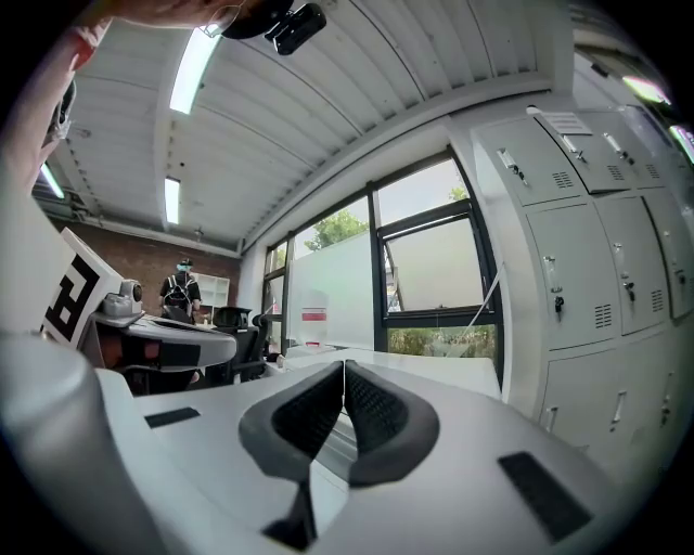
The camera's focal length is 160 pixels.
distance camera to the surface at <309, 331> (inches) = 46.8
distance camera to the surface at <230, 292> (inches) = 129.2
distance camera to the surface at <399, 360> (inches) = 15.0
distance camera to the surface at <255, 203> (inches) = 91.0
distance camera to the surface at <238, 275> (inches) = 137.2
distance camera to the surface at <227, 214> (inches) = 96.5
